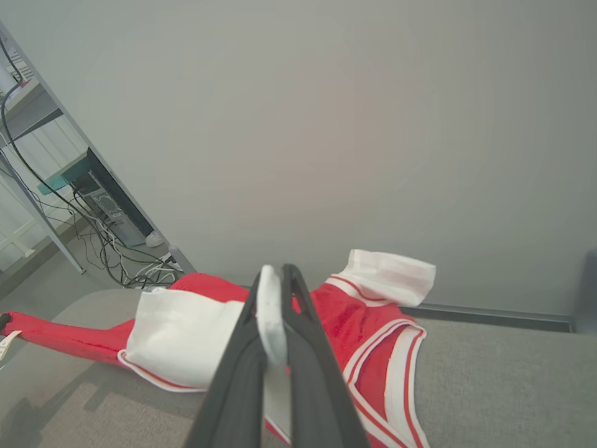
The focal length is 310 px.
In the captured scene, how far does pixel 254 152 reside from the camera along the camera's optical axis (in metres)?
0.549

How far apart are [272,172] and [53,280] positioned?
1.545m

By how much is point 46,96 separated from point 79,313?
629 mm

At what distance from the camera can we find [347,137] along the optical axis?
18.47 inches

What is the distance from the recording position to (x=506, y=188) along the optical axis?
436 millimetres

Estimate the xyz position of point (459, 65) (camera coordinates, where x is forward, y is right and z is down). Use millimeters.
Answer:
(360, 183, -180)

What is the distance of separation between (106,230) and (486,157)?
1.445 metres

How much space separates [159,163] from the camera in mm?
663

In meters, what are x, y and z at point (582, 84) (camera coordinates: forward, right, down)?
(0.331, 0.296, -0.146)

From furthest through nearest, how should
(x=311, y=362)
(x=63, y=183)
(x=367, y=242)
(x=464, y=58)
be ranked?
(x=63, y=183) → (x=367, y=242) → (x=464, y=58) → (x=311, y=362)

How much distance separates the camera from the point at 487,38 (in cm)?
33.4

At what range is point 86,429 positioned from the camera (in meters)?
0.327

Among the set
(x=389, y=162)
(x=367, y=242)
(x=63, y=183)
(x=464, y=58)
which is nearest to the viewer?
(x=464, y=58)

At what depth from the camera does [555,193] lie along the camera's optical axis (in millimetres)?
417

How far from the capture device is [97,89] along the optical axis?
583 millimetres

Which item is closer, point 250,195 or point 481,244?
point 481,244

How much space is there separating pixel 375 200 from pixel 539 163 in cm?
21.6

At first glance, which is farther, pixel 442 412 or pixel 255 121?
pixel 255 121

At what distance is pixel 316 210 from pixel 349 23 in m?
0.306

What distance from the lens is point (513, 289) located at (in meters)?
0.544

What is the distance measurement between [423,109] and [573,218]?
25.1 centimetres

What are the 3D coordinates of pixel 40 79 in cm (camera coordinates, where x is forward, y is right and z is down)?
(62.0, -56.7, -32.0)

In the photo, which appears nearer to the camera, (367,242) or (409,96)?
(409,96)
